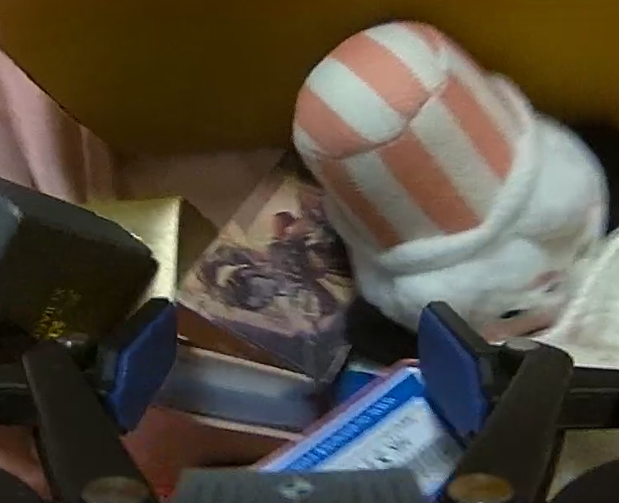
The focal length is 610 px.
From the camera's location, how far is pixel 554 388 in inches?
3.12

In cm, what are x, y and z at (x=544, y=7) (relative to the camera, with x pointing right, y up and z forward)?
(6.2, 6.2, 14.4)

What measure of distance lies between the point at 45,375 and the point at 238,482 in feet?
0.12

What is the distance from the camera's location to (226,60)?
18.7cm

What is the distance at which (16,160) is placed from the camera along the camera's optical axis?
262mm

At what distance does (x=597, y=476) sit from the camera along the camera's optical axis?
60mm

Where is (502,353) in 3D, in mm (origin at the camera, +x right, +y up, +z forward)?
(31, -17, 95)

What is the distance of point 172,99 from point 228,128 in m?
0.03

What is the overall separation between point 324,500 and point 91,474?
25mm

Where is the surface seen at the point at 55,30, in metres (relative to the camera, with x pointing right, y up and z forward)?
(-0.083, 0.070, 0.179)

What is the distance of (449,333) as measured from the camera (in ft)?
0.36

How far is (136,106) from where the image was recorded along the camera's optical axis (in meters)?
0.22

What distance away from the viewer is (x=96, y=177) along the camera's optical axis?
0.27m

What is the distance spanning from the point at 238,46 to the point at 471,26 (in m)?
0.07

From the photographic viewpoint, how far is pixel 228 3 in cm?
16.0

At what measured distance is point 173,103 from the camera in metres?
0.22
